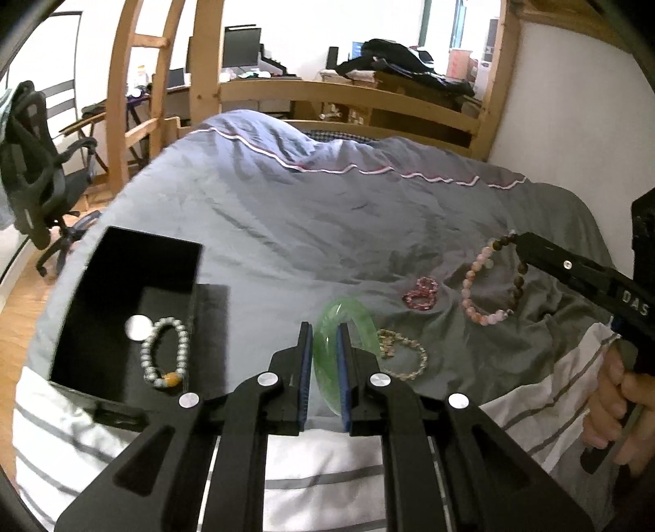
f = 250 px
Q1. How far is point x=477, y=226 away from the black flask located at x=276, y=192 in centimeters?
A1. No black flask in view, so I can't say.

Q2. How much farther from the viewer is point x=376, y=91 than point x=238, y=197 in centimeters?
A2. 32.0 cm.

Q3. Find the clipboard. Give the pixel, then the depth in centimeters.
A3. I can't spot any clipboard.

